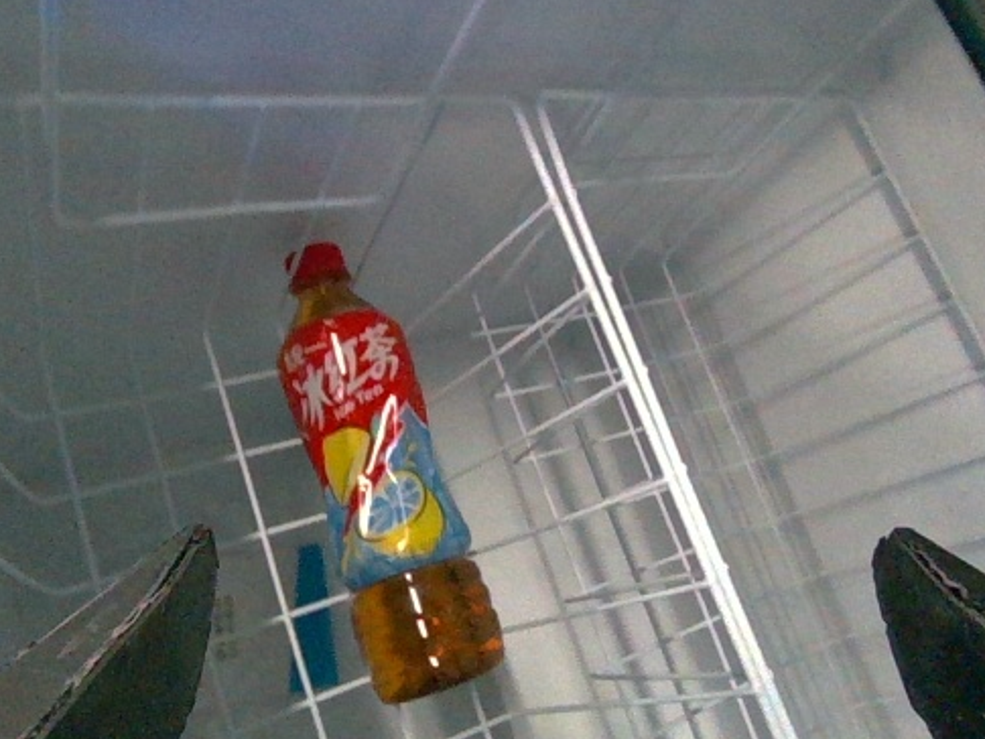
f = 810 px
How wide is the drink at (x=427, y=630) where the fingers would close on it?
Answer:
2.0 in
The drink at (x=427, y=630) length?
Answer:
8.3 in
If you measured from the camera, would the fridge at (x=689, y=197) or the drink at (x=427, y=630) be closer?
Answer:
the drink
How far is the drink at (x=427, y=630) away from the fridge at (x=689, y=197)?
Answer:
12.6 in
